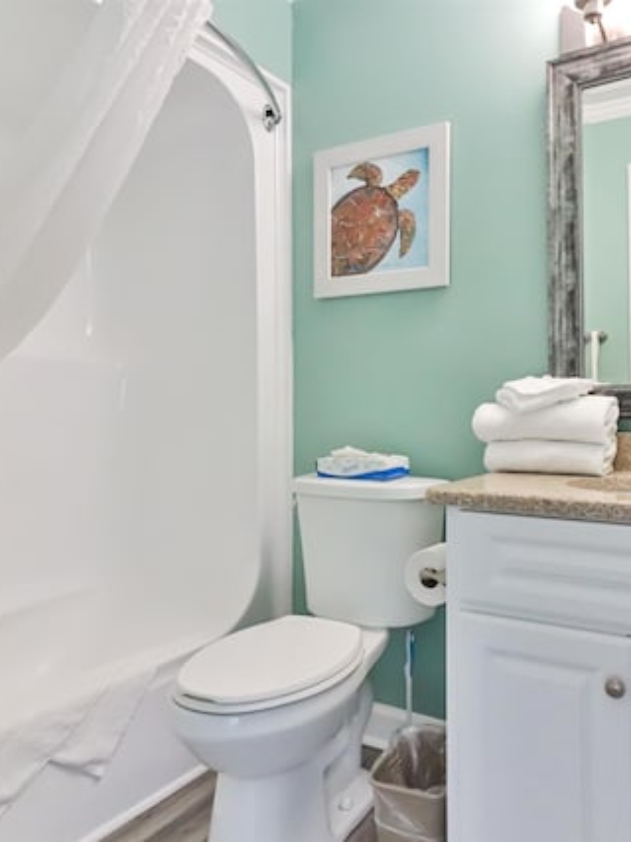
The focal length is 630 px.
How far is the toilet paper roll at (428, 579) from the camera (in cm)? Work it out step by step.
Endpoints: (431, 545), (431, 608)
Physical size ~ 15.3 cm
Apparent size = 608 - 545 = 63 px
Distance = focal length * physical size / apparent size = 630 * 15.3 / 63 = 153.0 cm
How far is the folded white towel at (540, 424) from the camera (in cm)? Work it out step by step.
Endpoints: (472, 416), (618, 418)
Physical size ~ 34.5 cm
Apparent size = sqrt((618 - 472)**2 + (418 - 416)**2) = 146 px
Distance = focal length * physical size / apparent size = 630 * 34.5 / 146 = 148.9 cm
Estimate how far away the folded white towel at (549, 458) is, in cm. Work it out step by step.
Endpoints: (482, 457), (615, 457)
Physical size ~ 31.4 cm
Apparent size = 615 - 482 = 133 px
Distance = focal length * physical size / apparent size = 630 * 31.4 / 133 = 148.7 cm
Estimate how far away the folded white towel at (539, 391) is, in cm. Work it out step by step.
Endpoints: (496, 403), (592, 381)
Physical size ~ 22.9 cm
Apparent size = sqrt((592 - 496)**2 + (403 - 381)**2) = 98 px
Distance = focal length * physical size / apparent size = 630 * 22.9 / 98 = 147.2 cm
